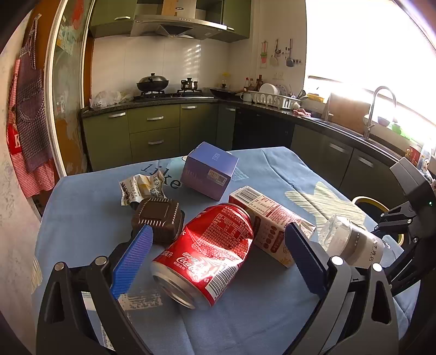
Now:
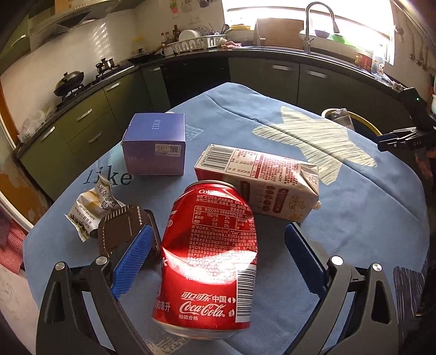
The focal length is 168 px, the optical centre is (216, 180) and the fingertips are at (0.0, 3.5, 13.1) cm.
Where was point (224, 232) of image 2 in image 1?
[229, 237]
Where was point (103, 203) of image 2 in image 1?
[152, 189]
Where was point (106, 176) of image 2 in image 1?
[162, 174]
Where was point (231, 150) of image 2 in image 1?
[258, 194]
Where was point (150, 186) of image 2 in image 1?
[192, 196]
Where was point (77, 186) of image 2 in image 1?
[135, 168]
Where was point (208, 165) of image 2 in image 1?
[239, 197]
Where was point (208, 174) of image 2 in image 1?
[236, 202]
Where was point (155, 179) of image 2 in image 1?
[197, 194]
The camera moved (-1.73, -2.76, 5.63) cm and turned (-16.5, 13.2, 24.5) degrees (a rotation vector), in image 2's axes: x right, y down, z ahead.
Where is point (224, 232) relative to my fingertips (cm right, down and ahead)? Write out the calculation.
Match in image 1: (229, 237)
Lens distortion: small
Without the rotation = (229, 237) rotated by (16.5, -13.2, -24.5) degrees = (203, 186)
Parallax in y = 186 - 232 = -46 px
Pixels from centre = 186 - 180 = 6 px
Depth = (focal length * move down - pixels from centre * move ahead) / parallax = (168 * (-2.76) - 6 * 5.63) / (-46) = (-463.68 - 33.78) / (-46) = -497.46 / (-46) = 10.8 cm
Right of the camera: about 0.6 cm
Down from the camera: about 3.5 cm
From the fingertips = (right, down, depth) - fingertips = (0.6, 3.5, 10.8) - (0.0, 3.5, 13.1) = (0.6, 0.0, -2.3) cm
Between the fingers? yes
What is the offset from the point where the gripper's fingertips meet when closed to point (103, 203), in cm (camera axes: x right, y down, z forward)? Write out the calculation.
Match in image 1: (152, 189)
Lens distortion: too large to triangulate
Depth: about 16.7 cm
Right of the camera: about -13.6 cm
Down from the camera: about 2.8 cm
From the fingertips = (right, down, depth) - fingertips = (-13.6, 2.8, 16.7) - (0.0, 3.5, 13.1) = (-13.6, -0.7, 3.6) cm
Between the fingers? no
